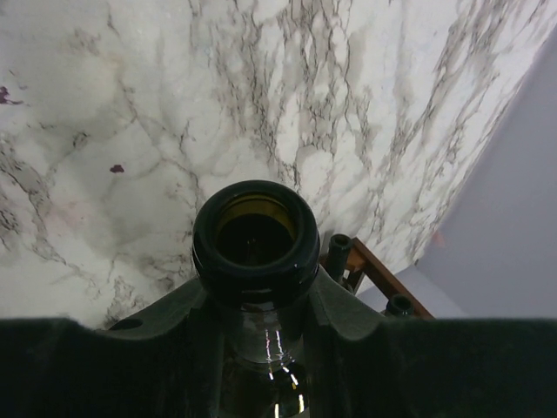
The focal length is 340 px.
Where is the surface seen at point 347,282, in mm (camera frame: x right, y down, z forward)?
(109, 116, 558)

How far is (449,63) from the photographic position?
37.8cm

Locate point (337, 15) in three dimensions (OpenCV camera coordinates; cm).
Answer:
(4.4, -15.2, 26.3)

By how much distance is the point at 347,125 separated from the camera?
1.163 feet

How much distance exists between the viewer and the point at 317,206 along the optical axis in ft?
1.390

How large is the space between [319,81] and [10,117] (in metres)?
0.224

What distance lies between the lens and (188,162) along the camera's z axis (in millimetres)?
278

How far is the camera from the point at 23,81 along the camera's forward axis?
18.5 centimetres

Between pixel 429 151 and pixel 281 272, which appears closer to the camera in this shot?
pixel 281 272

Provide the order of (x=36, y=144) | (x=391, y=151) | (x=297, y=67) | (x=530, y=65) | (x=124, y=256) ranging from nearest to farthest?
(x=36, y=144)
(x=297, y=67)
(x=124, y=256)
(x=391, y=151)
(x=530, y=65)

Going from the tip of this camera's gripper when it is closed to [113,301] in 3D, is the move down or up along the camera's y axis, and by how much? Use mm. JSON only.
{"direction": "down", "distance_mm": 70}

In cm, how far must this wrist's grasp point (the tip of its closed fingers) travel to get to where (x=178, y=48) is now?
15.4

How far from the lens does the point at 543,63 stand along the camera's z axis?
48.9 centimetres

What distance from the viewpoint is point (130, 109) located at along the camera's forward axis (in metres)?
0.226

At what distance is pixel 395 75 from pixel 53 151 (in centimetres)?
30.8

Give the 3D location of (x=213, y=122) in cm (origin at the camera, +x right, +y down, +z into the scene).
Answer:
(-5.3, -7.0, 26.7)

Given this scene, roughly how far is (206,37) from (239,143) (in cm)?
9.2

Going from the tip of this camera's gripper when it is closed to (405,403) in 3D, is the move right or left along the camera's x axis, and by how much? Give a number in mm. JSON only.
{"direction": "right", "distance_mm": 16}

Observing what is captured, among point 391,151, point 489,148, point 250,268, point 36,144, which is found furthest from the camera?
point 489,148

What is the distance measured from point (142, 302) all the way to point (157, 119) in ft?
0.696

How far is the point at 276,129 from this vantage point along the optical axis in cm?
30.6

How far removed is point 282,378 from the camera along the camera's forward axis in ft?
0.440

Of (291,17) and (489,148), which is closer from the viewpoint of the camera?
(291,17)

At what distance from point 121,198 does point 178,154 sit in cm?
5.7

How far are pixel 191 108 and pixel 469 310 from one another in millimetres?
759

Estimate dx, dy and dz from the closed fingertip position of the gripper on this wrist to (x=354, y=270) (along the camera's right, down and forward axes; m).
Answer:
(0.116, 0.069, 0.364)

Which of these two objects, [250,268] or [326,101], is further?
[326,101]
